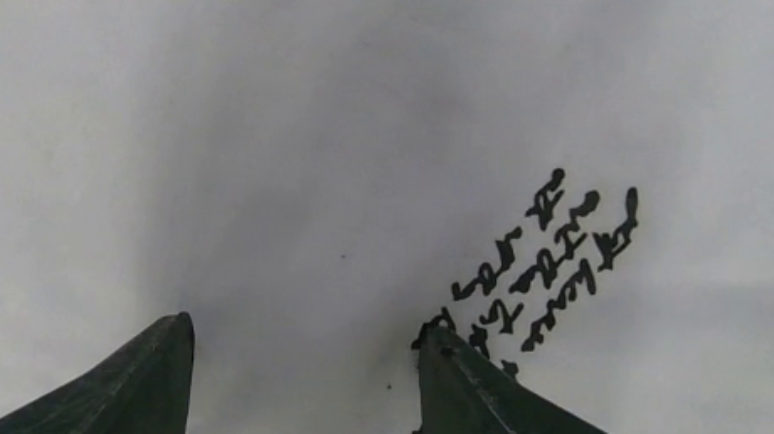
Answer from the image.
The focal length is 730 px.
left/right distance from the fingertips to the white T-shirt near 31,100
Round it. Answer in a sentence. Compared with the fingertips, the white T-shirt near 31,100 sits off to the side by 0.05 m to the left.
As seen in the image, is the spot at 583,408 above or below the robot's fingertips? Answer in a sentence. In the image, the spot at 583,408 is below the robot's fingertips.
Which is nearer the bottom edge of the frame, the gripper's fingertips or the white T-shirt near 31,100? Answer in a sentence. The gripper's fingertips are closer to the bottom edge than the white T-shirt near 31,100.
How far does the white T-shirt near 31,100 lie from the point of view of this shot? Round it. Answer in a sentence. The white T-shirt near 31,100 is at a depth of 0.14 m.
